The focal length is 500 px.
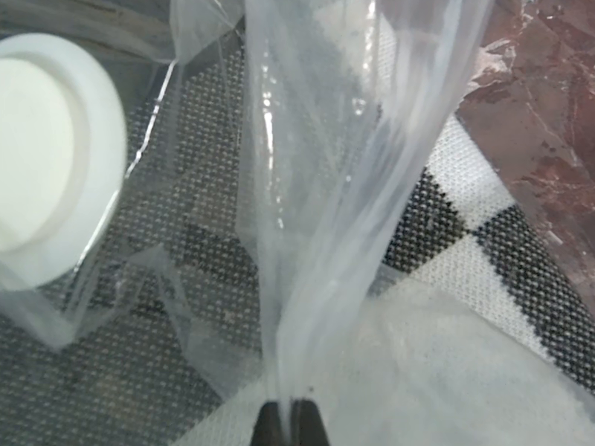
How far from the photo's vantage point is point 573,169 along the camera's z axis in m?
0.173

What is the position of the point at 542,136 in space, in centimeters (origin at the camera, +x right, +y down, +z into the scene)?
(8.5, -2.9, 17.4)

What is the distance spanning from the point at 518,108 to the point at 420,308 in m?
0.078

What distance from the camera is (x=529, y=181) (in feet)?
0.562

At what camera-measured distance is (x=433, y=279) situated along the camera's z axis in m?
0.151

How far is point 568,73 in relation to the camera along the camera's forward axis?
0.178 metres

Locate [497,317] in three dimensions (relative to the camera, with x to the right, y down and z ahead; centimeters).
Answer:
(5.7, 2.4, 15.0)

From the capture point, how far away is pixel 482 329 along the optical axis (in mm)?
150

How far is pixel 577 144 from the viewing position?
0.174 metres

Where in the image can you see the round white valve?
(22, 160)

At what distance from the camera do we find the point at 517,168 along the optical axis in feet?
0.563

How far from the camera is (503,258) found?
15.3 cm
